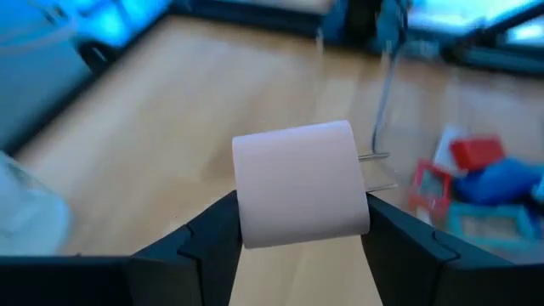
Input: Depth reading at the spot at (254, 212)? In centimetres, please. Roughly is fine. Don't use digits.
Output: Nine centimetres.
Input: Range to the spot at (263, 83)? In centimetres, please. Roughly is fine. Don't use digits.
Output: Forty-two centimetres.
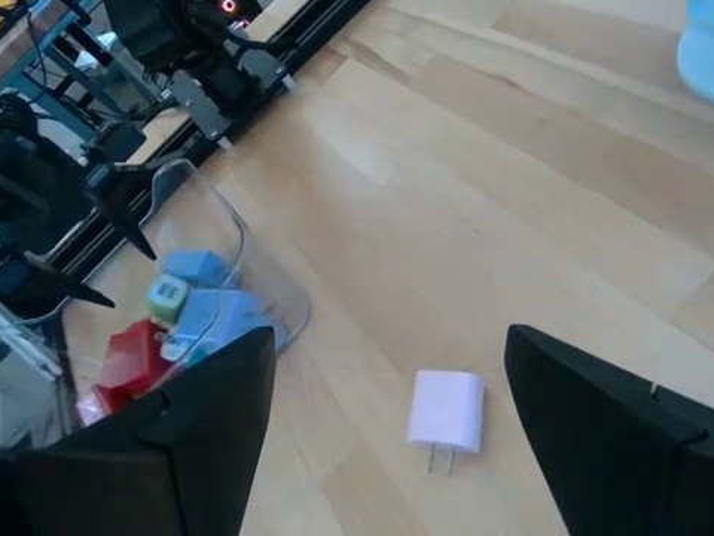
Input: Depth reading at the spot at (188, 183)? In centimetres, please. Roughly is fine. Don't use digits.
Output: Fifty-nine centimetres.
Input: Range to the spot at (51, 317)? In centimetres, please. Roughly is fine. Don't use digits.
Output: Fifty-nine centimetres.
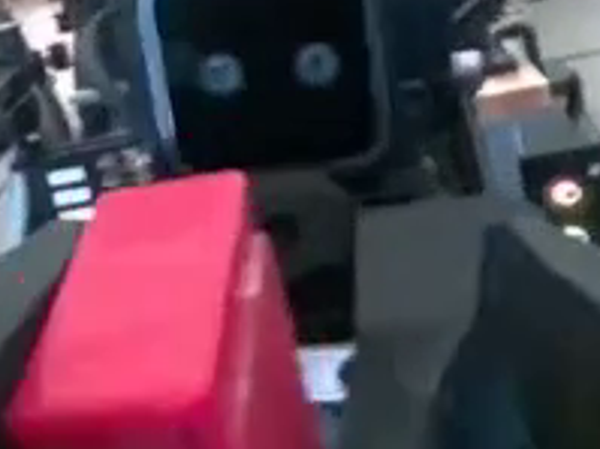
Input: Depth reading at the spot at (492, 290)? In centimetres, please. Roughly is fine. Don't use digits.
Output: Eleven centimetres.
Input: Range to the spot at (248, 390)? In centimetres, please. Roughly is fine. Don't use digits.
Output: Eight centimetres.
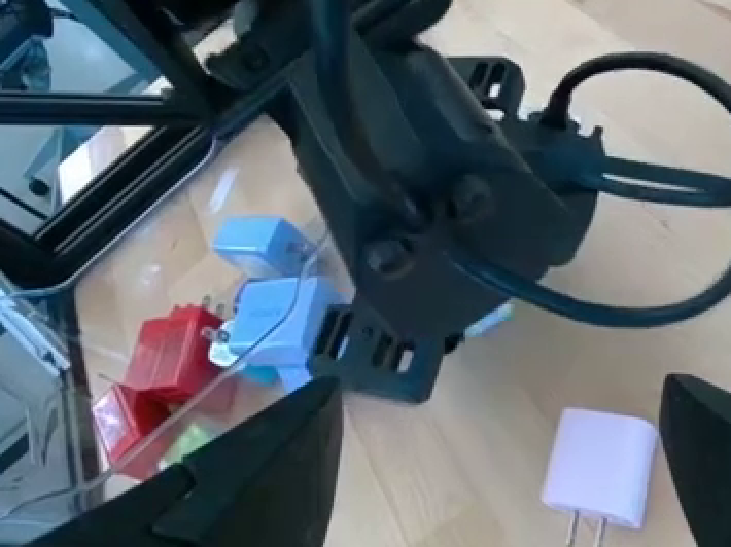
Input: Depth reading at the spot at (357, 105)? In centimetres, please. Roughly is fine. Don't use digits.
Output: Seventeen centimetres.
Input: Range to the spot at (260, 508)? In centimetres, please. Roughly is fine. Don't use digits.
Output: Seven centimetres.
